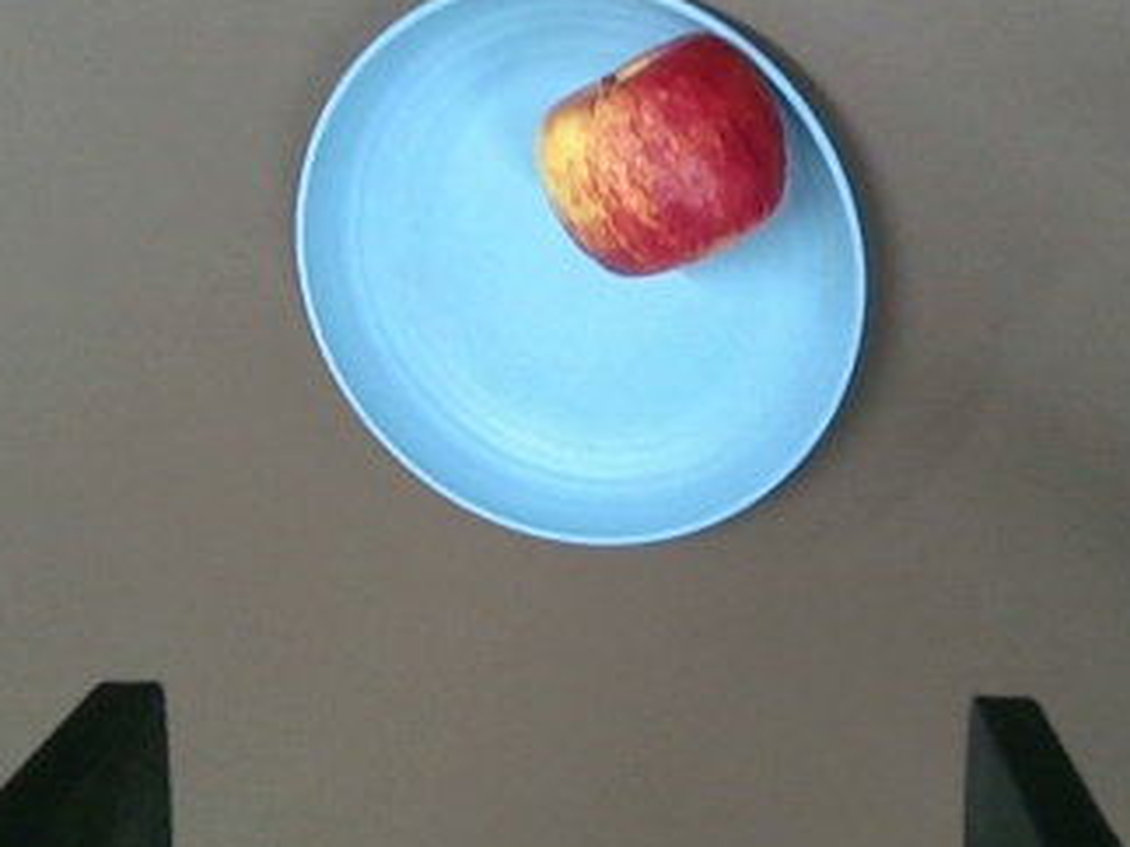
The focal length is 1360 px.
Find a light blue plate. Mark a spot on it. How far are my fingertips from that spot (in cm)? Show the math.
Where the fingertips would meet: pixel (569, 773), depth ≈ 16.4 cm
Light blue plate: pixel (568, 400), depth ≈ 48.7 cm
Ahead = object depth − fingertip depth = 48.7 − 16.4 = 32.3 cm
Right of the fingertips ≈ -2.1 cm
Down from the fingertips ≈ -1.2 cm
Total distance = √(ahead² + right² + down²) = √(32.3² + (-2.1)² + (-1.2)²) = 32.4 cm
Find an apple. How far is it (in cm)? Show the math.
Location: (662, 155)
Opposite edges: (561, 217), (776, 98)
Size in pixels = √((776 − 561)² + (217 − 98)²) = 246 px
Real size ≈ 7.2 cm
Depth = focal length × real size ÷ size in pixels = 1360 × 7.2 ÷ 246 = 39.8 cm
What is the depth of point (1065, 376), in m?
0.45
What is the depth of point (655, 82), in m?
0.39
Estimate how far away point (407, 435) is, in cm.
49.3
